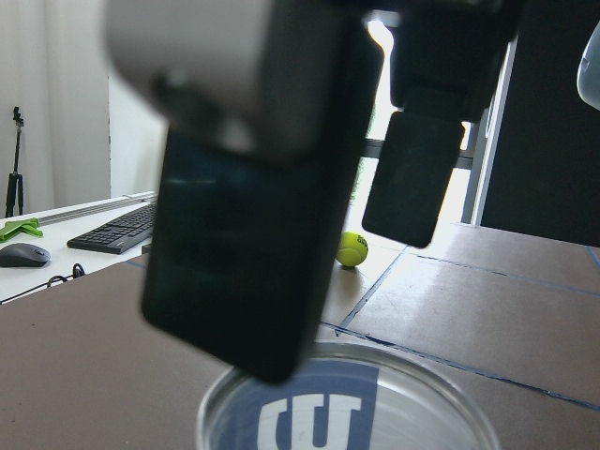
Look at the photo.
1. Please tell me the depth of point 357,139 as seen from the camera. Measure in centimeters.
The camera is 7.6 cm from point 357,139.
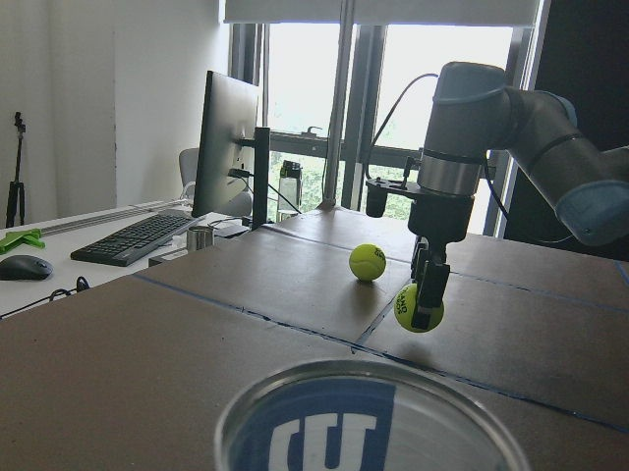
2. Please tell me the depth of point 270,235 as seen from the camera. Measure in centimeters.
The camera is 105.9 cm from point 270,235.
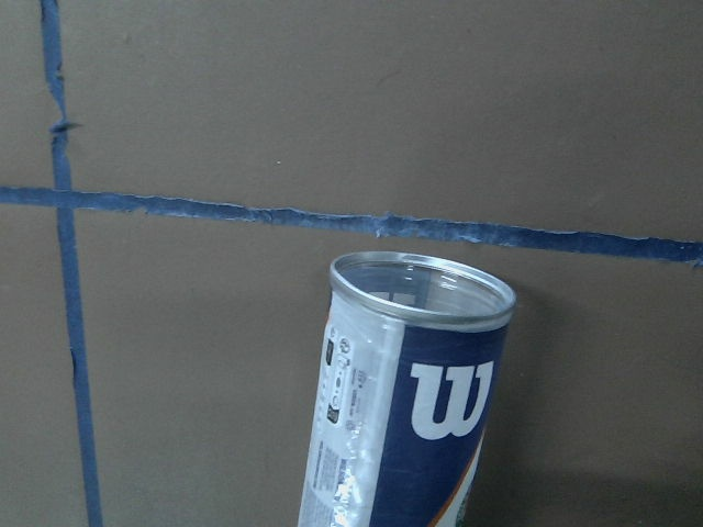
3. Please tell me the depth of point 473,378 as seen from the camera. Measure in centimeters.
The camera is 19.1 cm from point 473,378.
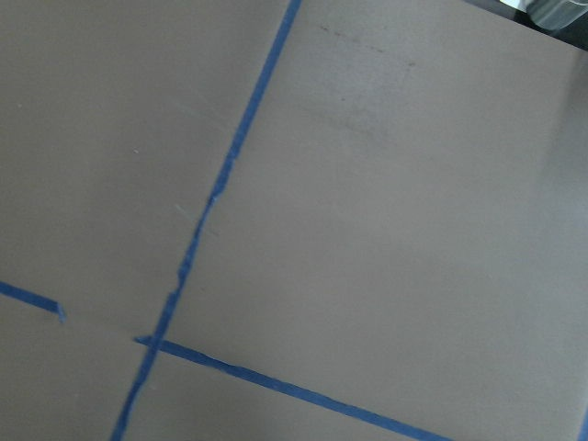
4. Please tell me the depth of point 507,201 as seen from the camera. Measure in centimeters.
The camera is 40.4 cm from point 507,201.
